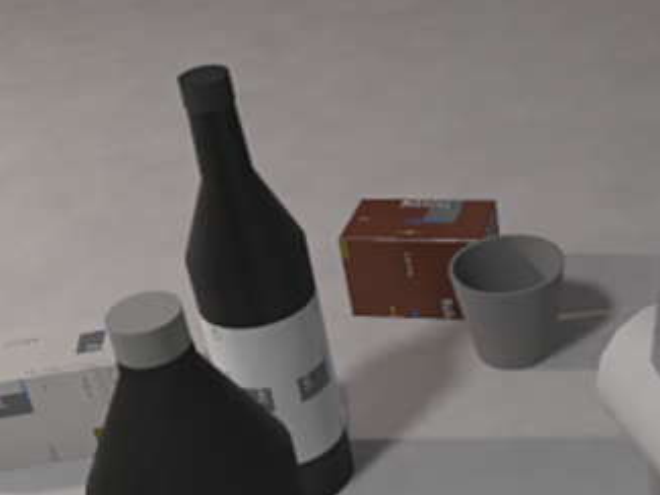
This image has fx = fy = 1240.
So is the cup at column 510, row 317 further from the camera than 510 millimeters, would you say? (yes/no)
Yes
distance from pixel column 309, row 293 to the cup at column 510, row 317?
Around 186 millimeters
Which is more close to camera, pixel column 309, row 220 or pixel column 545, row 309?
Pixel column 545, row 309
